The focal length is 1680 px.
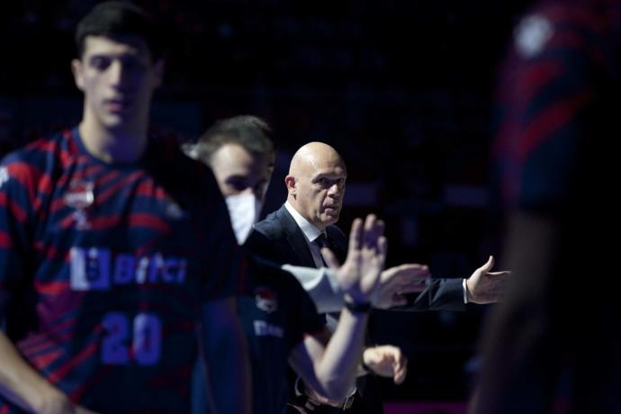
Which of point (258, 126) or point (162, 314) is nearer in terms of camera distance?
point (162, 314)

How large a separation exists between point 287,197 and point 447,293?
146cm

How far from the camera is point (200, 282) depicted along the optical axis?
14.9 feet

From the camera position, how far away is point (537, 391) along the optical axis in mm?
3186

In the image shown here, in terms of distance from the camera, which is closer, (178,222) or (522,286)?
(522,286)

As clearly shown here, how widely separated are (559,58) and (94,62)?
5.31ft

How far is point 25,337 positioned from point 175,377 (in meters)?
0.41

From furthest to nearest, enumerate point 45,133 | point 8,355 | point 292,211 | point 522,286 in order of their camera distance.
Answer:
point 45,133 > point 292,211 > point 8,355 > point 522,286

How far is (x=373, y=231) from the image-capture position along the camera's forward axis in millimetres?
4512

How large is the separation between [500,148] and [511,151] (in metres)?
0.15

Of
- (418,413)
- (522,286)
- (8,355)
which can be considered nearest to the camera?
(522,286)

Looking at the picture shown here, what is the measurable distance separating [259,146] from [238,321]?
0.72 m

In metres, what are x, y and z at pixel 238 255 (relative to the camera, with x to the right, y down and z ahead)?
(-0.20, 0.13, 4.69)

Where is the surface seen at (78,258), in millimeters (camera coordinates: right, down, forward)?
(-592, 132, 4304)

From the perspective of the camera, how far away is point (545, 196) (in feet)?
10.0

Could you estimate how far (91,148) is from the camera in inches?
175

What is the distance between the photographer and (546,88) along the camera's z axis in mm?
3110

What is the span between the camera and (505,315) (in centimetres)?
312

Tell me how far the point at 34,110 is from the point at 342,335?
13.4 m

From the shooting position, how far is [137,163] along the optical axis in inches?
177

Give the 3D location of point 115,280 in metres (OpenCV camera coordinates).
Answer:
(-0.50, 0.19, 4.35)

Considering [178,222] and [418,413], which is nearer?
[178,222]

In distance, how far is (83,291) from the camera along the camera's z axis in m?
4.31
